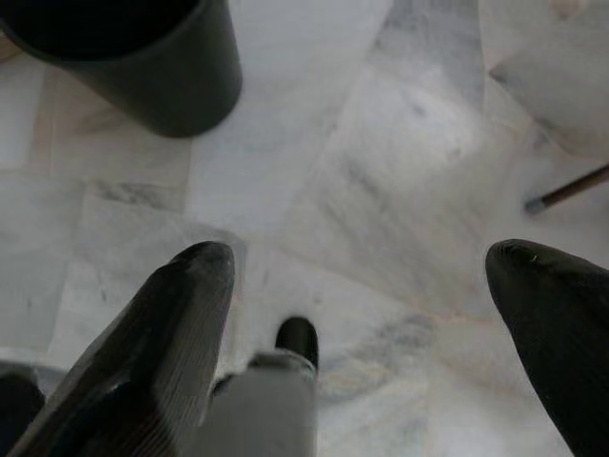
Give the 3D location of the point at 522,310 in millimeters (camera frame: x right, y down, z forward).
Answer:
(49, 19, 84)

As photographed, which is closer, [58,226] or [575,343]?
[575,343]

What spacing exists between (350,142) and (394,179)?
4.12 inches

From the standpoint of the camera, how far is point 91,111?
0.766 metres

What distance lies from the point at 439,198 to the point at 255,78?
408 mm

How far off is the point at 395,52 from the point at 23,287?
81.9 centimetres

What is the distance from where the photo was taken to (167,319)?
0.062m

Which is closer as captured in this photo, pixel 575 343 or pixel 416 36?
pixel 575 343

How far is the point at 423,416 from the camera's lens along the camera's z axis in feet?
2.092

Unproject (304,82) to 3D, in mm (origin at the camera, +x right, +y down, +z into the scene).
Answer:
(6, -270, 724)

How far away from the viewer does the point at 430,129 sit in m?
0.707

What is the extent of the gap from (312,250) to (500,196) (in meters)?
0.353

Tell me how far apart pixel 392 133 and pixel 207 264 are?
0.675 m

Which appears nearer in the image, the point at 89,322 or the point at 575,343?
the point at 575,343

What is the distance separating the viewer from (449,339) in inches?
25.82

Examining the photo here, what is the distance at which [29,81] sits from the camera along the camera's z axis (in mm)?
799

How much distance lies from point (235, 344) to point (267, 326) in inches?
2.51

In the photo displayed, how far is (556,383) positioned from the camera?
0.074 metres

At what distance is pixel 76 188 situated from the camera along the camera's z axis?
734mm

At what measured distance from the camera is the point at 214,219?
69.9cm

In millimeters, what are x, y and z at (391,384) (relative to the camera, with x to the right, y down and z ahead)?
(150, 265, 643)
